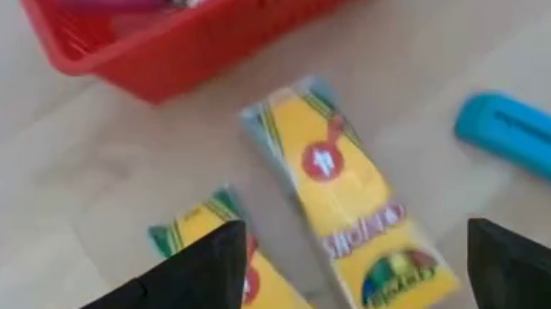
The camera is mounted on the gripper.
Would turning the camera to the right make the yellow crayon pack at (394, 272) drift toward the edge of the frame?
no
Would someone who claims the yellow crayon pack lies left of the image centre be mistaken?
yes
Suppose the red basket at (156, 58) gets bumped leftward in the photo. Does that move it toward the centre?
no
